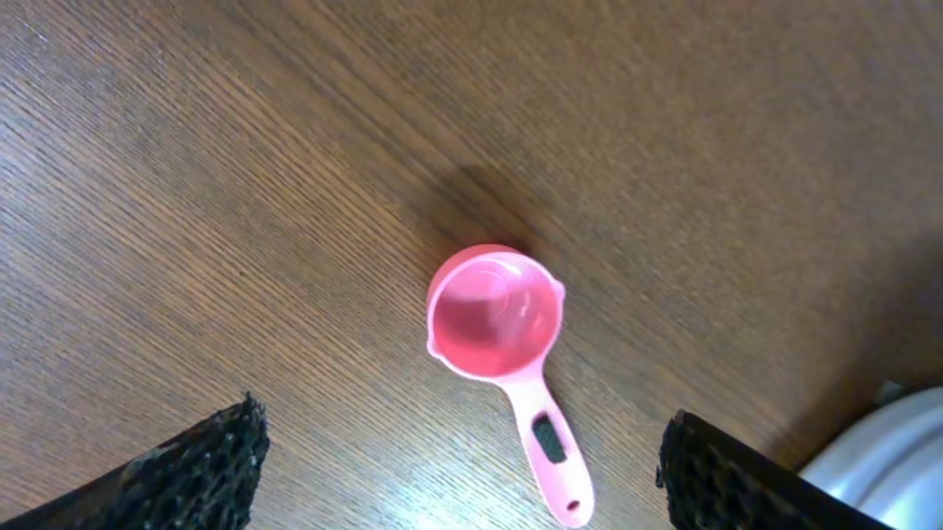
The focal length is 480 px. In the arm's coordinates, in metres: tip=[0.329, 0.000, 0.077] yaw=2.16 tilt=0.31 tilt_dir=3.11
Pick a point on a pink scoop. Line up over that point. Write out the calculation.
Pink scoop: at (495, 293)
Where the gripper would land: (433, 328)
Offset right in the image ≈ 0.026 m
Offset up in the image ≈ 0.006 m
Image right, in the arm's axes = (cos(yaw), sin(yaw)) = (cos(2.16), sin(2.16)) = (-0.556, 0.831)
Image up, in the arm's axes = (-sin(yaw), cos(yaw)) = (-0.831, -0.556)
Move = offset right * image right + offset up * image up = 0.026 * (-0.556, 0.831) + 0.006 * (-0.831, -0.556) = (-0.019, 0.018) m
Target = tip + move = (0.329, 0.000) + (-0.019, 0.018) = (0.310, 0.018) m
Distance to move = sqrt((-0.019)^2 + 0.018^2) = 0.026 m
Lined up before moving (within 0.02 m)? 0.026 >= 0.02, so no
